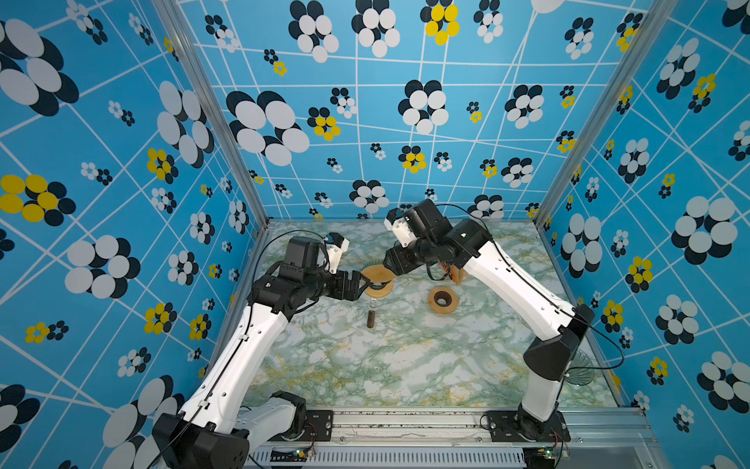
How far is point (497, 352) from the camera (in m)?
0.878
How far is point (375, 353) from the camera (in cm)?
87.7
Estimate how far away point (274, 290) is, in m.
0.495
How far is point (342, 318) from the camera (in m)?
0.956
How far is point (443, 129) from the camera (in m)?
0.964
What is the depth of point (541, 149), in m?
1.008
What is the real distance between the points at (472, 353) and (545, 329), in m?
0.461
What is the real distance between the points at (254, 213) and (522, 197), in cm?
111.8
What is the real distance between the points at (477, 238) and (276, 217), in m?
0.987
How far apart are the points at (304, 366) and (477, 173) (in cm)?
90.2
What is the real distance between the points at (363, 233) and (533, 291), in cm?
79.4
